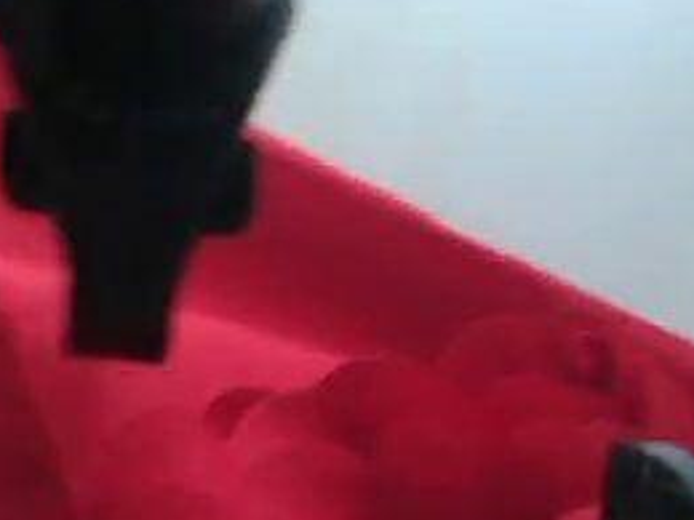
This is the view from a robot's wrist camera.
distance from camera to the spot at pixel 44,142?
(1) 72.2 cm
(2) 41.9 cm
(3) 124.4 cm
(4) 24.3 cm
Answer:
(4) 24.3 cm
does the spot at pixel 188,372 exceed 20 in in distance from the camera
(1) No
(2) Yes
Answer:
(1) No
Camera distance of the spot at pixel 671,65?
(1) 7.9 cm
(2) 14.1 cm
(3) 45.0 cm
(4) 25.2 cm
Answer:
(3) 45.0 cm
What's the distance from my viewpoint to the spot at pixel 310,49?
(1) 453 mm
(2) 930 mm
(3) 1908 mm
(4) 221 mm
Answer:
(1) 453 mm
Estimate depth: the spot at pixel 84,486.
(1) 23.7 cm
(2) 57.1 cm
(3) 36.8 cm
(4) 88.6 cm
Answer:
(3) 36.8 cm
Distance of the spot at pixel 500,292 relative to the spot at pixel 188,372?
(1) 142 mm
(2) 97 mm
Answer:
(2) 97 mm
